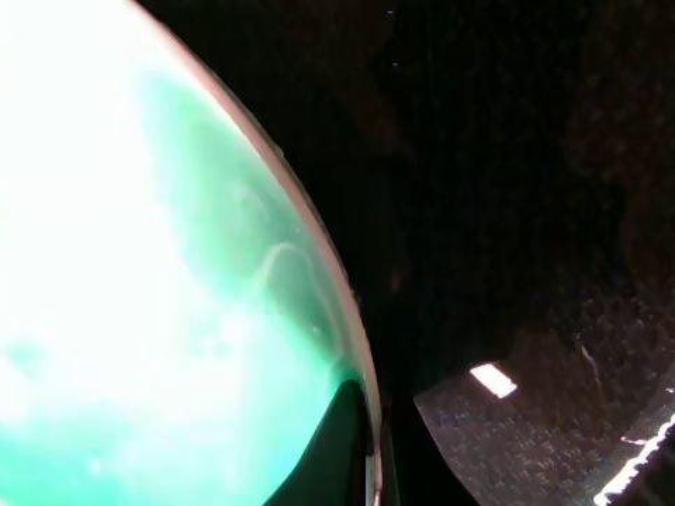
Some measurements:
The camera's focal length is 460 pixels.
**What's the z-distance of the surface at 137,153 from the camera (cm)? Round it. Just the number.**
9

**Which would the camera see as farther away: the surface at 76,335 or the surface at 356,449?**
surface at 76,335

**Calculate the distance from the surface at 356,449 to the surface at 137,153. In cm, please. Round it. Just the number.**
7

**How far from the camera would you say the surface at 551,193 is (cm)? Round it. Just the number.**
8

